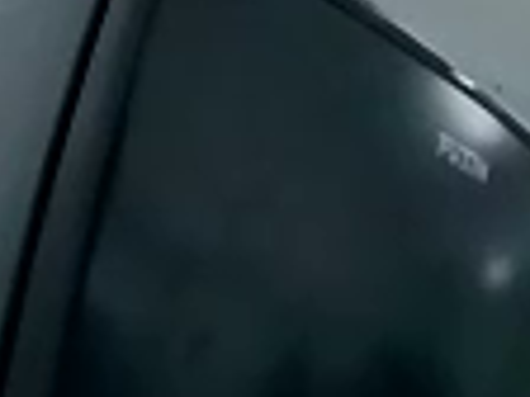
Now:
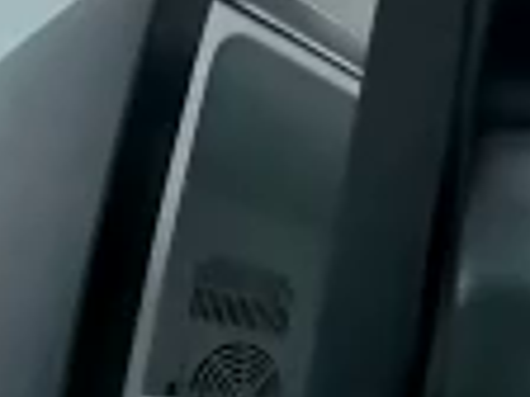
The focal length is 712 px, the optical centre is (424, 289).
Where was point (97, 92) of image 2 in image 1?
out of view
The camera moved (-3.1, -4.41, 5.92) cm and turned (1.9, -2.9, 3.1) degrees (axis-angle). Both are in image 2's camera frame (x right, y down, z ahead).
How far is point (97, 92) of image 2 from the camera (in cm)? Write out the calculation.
Same point in image 1: out of view, so can't triangulate
Depth by eye ≈ 24.9 cm
